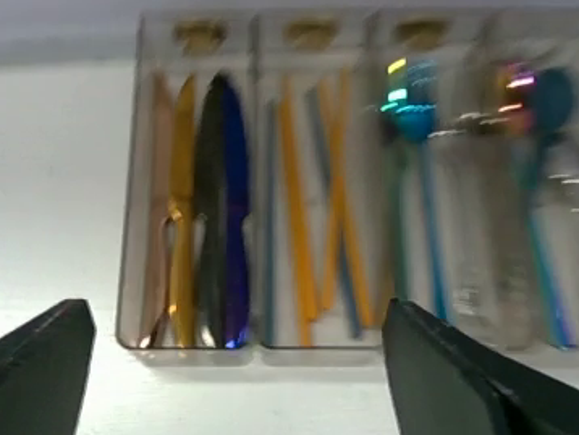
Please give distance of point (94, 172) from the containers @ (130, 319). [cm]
11.5 cm
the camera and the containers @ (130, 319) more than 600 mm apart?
nope
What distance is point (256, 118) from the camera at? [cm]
47.6 cm
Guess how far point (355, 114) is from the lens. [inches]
18.8 in
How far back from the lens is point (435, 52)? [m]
0.483 m
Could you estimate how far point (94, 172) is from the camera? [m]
0.456 m
